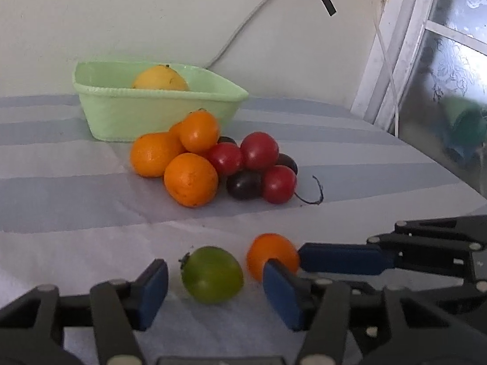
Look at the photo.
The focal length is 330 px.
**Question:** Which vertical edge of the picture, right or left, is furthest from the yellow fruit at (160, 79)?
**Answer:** right

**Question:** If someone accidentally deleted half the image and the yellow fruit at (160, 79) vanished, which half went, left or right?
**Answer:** left

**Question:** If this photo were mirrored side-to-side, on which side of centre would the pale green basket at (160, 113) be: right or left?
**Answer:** right

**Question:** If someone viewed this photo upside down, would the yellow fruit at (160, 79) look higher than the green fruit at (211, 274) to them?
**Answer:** no

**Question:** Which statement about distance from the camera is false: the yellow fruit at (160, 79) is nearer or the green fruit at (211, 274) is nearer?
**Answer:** the yellow fruit is nearer

